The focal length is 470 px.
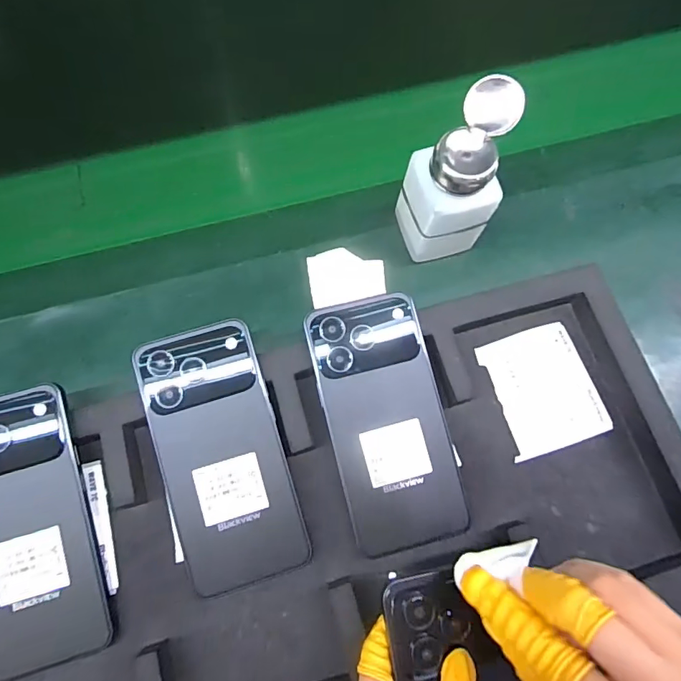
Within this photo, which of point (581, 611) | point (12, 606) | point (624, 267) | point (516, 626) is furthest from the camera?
point (624, 267)

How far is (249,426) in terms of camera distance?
300 mm

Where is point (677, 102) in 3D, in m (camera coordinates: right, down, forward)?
(0.367, -0.259, 0.510)

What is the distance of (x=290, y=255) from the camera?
1.237 ft

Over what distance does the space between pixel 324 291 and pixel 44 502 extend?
0.749ft

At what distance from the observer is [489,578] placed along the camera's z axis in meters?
0.222

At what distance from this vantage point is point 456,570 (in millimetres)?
237

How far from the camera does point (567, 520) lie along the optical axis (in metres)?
0.313

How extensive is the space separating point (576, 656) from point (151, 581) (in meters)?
0.240

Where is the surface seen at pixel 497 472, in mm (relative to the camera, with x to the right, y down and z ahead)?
(107, 89, 318)

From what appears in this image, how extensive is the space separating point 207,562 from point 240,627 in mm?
45

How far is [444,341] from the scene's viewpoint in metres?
0.325

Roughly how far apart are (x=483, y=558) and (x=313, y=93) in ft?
1.836

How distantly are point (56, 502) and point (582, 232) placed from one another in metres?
0.428

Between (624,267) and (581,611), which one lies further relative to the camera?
(624,267)

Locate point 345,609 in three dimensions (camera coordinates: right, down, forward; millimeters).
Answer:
(3, 157, 274)

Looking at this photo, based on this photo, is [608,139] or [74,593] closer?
[74,593]

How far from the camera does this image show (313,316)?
1.026 ft

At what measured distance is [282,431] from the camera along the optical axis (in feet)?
0.991

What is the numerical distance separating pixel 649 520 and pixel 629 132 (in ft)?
1.064

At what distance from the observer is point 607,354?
1.084ft

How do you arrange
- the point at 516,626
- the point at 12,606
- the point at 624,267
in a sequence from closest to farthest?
1. the point at 516,626
2. the point at 12,606
3. the point at 624,267

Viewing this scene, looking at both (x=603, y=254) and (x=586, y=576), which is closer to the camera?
(x=586, y=576)
